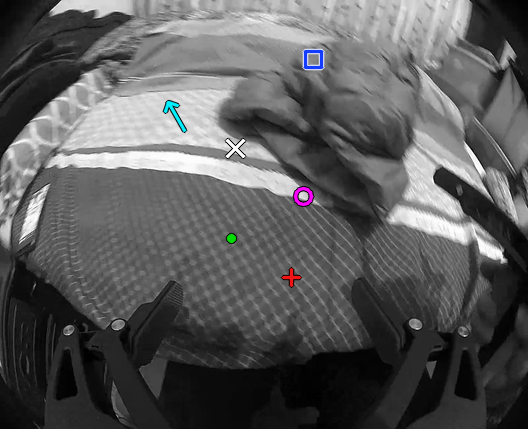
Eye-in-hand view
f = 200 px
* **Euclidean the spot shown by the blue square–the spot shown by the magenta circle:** 26.7 cm
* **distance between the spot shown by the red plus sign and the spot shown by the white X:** 22.1 cm
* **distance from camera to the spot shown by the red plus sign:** 20.7 cm
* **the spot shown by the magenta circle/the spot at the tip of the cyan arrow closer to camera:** The spot shown by the magenta circle
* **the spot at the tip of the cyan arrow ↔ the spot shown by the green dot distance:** 42.6 cm
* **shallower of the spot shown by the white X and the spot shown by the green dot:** The spot shown by the green dot
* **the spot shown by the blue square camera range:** 27.1 cm
